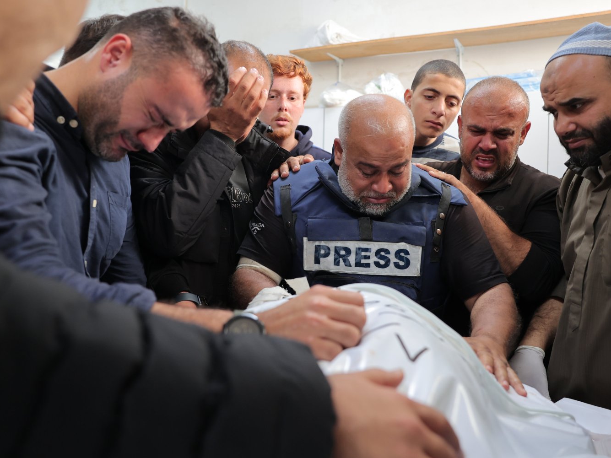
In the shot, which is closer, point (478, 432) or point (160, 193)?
point (478, 432)

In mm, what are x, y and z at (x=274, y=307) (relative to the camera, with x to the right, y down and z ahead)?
(-80, 200, 1414)

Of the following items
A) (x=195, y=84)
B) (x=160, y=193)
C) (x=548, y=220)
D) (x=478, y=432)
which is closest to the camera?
(x=478, y=432)

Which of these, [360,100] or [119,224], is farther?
[360,100]

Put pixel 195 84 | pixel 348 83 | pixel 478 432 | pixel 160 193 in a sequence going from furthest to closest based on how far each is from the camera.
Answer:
1. pixel 348 83
2. pixel 160 193
3. pixel 195 84
4. pixel 478 432

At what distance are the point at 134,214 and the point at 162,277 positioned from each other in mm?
266

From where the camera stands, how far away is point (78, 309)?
1.92 ft

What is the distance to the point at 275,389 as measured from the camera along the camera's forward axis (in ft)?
2.09

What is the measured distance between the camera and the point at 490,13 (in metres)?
5.01

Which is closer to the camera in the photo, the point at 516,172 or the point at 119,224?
the point at 119,224

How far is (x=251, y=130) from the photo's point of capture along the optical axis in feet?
8.08

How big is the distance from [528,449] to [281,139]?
2155mm

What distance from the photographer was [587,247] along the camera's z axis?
2.14m

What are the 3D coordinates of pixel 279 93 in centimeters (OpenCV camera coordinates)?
(-15, -77, 314)

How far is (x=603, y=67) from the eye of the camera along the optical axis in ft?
7.24

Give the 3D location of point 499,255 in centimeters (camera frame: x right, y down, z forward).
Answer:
(83, 11, 240)

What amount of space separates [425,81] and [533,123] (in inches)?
40.9

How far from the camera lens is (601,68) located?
7.24ft

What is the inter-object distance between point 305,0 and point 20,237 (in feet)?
17.7

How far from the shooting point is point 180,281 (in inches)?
84.1

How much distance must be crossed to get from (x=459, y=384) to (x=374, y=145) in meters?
1.35

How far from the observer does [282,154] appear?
2566mm

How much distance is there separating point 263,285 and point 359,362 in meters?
1.18
